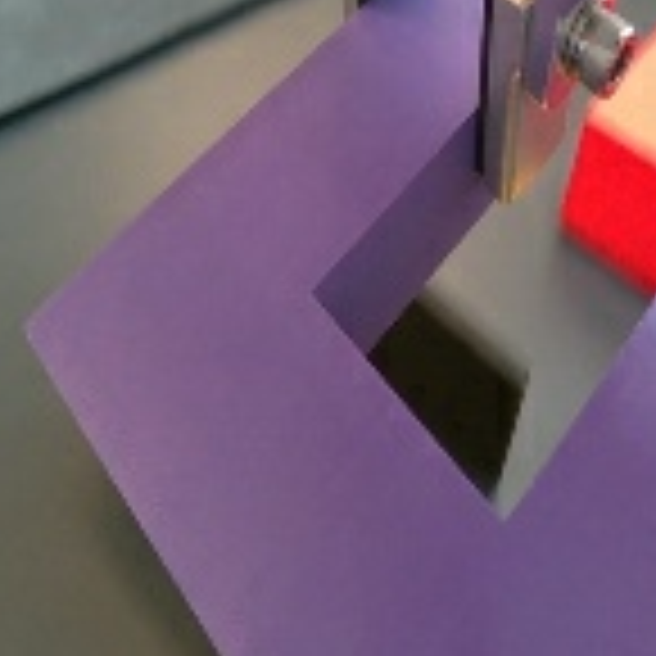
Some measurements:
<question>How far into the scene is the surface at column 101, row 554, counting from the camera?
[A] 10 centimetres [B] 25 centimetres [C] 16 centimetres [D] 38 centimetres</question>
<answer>B</answer>
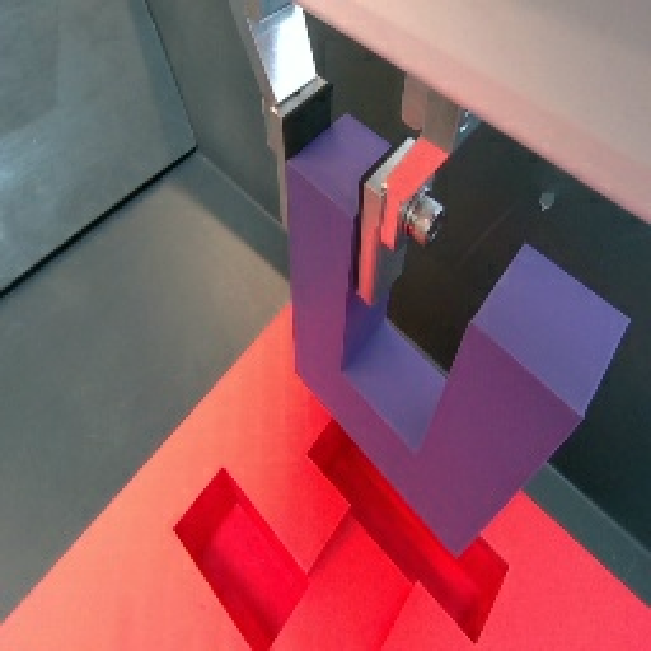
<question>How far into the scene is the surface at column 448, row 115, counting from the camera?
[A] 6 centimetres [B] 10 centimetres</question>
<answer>B</answer>
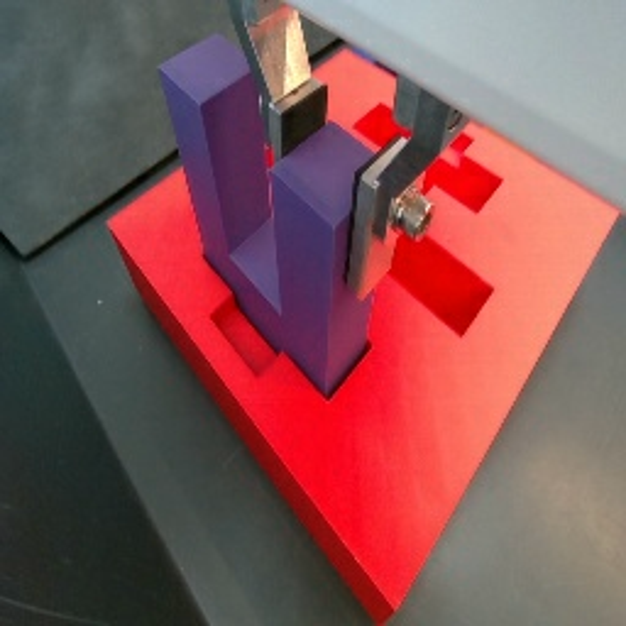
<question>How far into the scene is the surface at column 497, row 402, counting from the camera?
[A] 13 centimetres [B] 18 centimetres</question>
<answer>B</answer>
